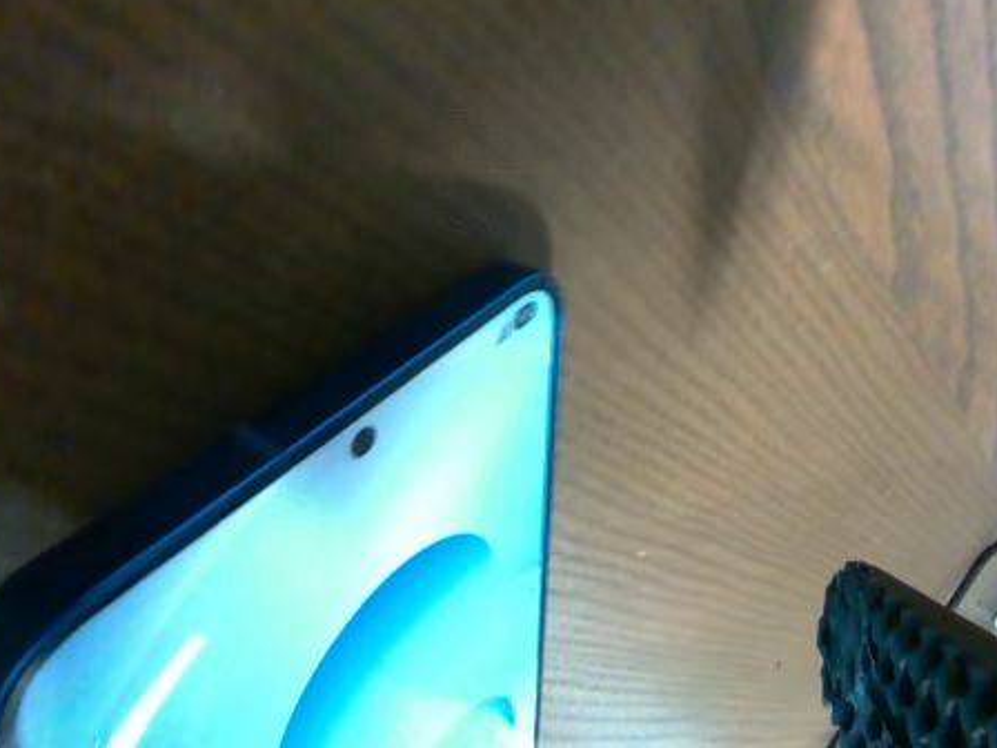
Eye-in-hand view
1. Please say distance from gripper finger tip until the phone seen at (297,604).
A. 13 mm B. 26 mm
B. 26 mm
